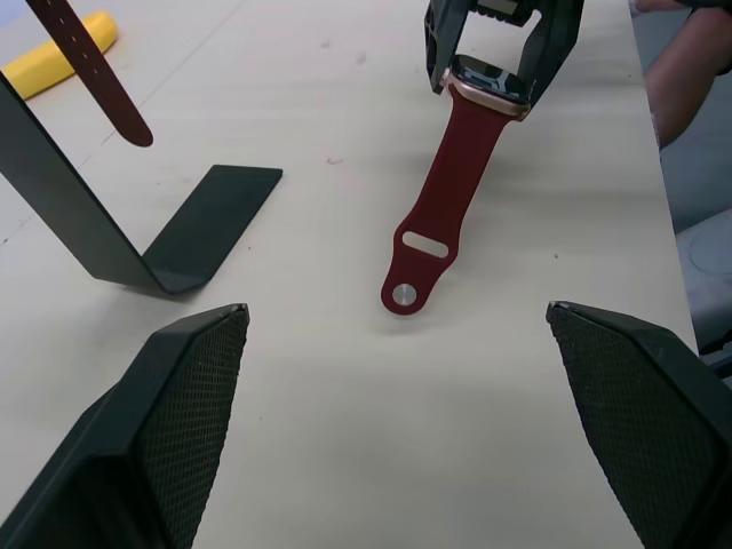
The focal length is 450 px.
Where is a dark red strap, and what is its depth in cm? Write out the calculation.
Position in the image: (82, 56)
Opposite edges: (80, 78), (105, 60)
Size in pixels = √((105 - 80)² + (78 - 60)²) = 31 px
Actual size ≈ 1.4 cm
Depth = focal length × actual size / size in pixels = 450 × 1.4 / 31 = 20.3 cm
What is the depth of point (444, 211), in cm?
19.4
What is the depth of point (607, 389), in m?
0.081
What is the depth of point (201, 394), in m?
0.076
